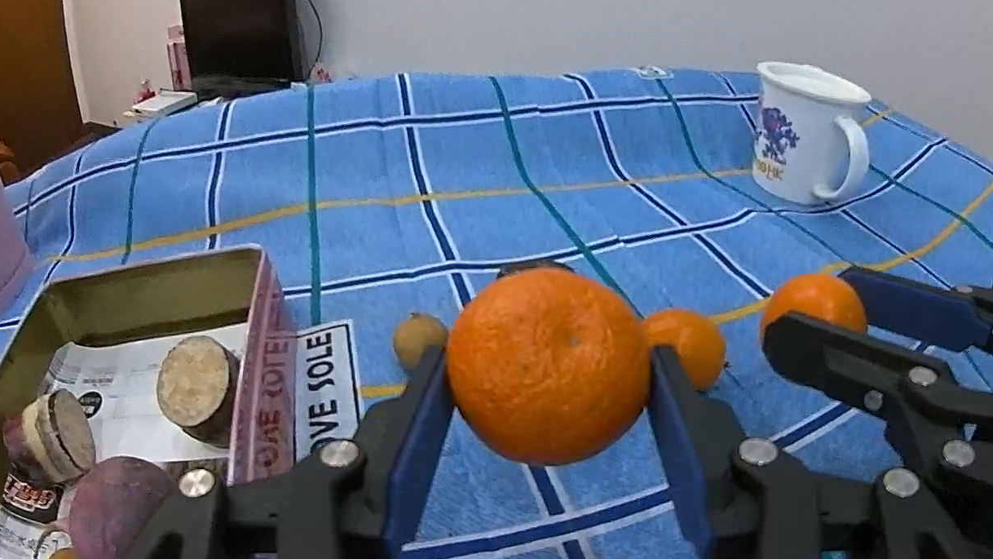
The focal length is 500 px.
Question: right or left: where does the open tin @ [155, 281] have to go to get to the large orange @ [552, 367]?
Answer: Right.

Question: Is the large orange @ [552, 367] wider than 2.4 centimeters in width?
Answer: Yes.

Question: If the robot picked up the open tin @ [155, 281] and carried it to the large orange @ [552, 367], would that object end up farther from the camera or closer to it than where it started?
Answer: Closer.

